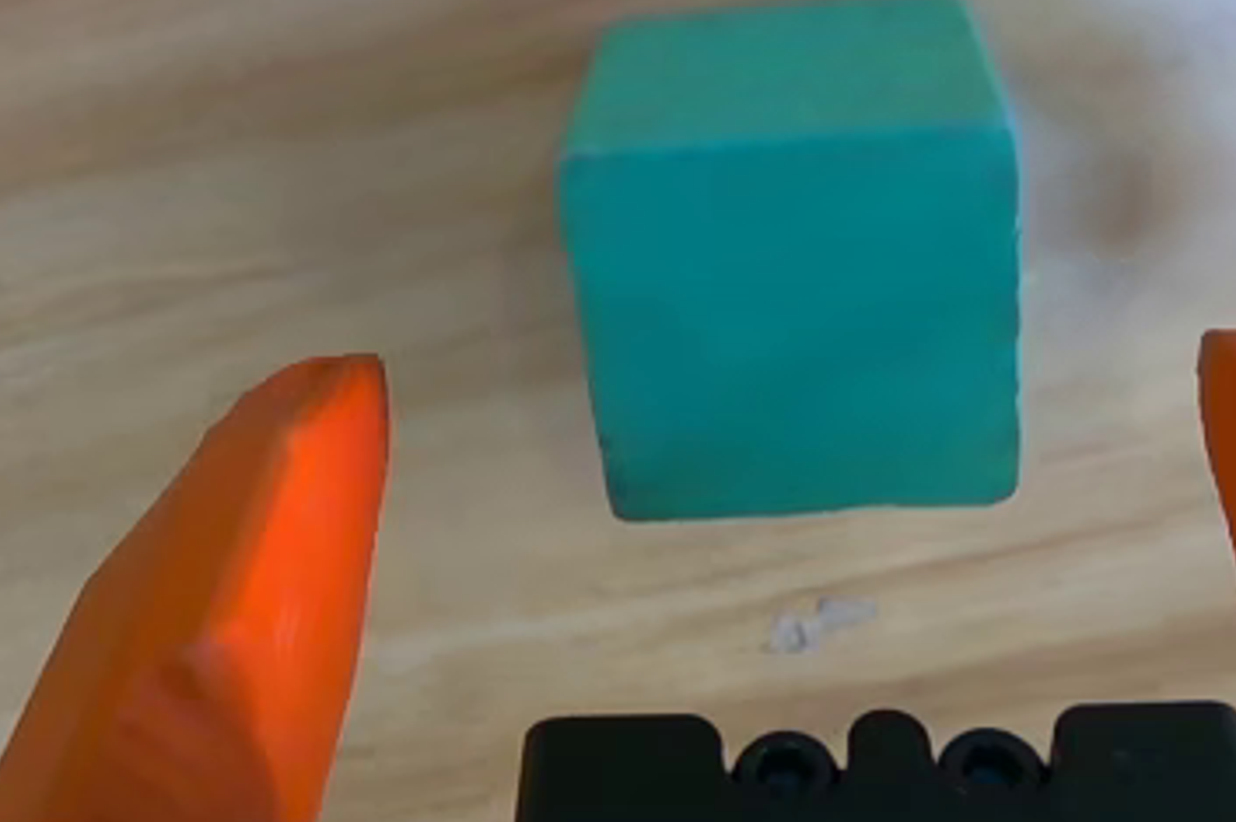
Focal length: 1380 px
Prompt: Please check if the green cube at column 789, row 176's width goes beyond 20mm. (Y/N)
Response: Y.

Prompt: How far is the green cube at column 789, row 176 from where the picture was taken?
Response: 12.0cm.

